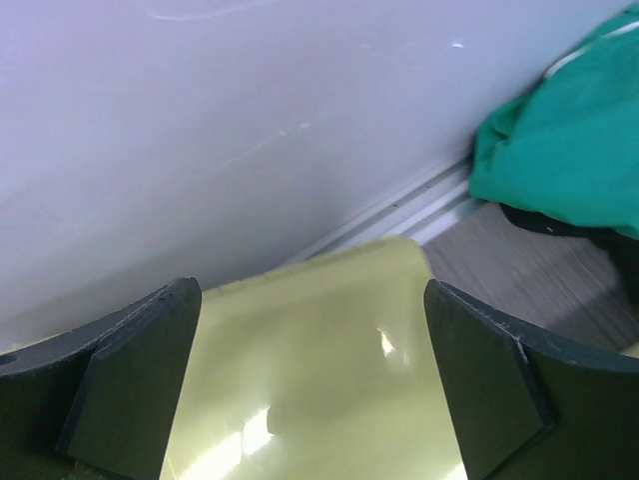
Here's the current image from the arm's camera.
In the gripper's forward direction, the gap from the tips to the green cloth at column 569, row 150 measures 18.6 cm.
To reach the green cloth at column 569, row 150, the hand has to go right.
